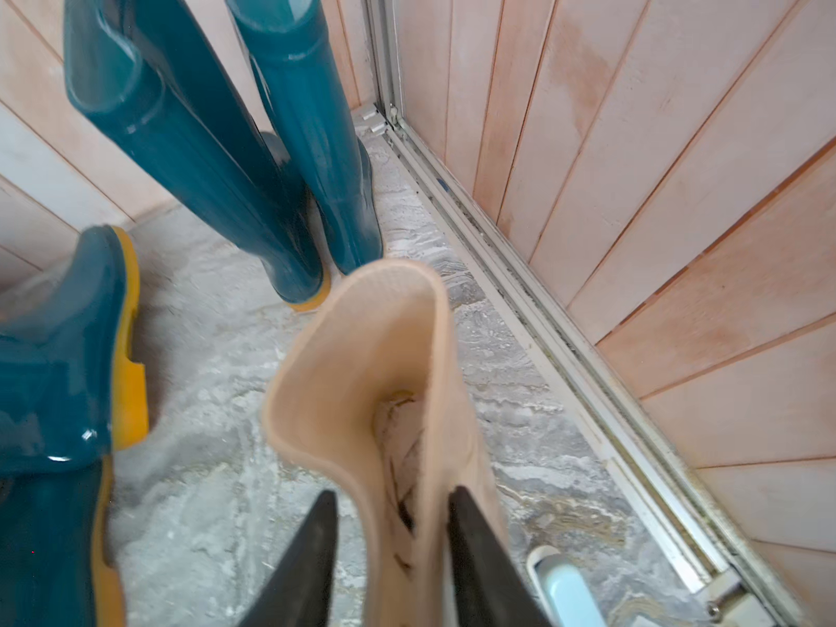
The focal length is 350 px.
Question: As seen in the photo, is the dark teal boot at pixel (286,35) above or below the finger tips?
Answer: above

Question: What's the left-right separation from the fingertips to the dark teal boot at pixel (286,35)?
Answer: left: 52 mm

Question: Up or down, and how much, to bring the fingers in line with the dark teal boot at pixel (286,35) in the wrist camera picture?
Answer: up: 121 mm

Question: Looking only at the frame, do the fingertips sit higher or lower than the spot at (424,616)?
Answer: higher

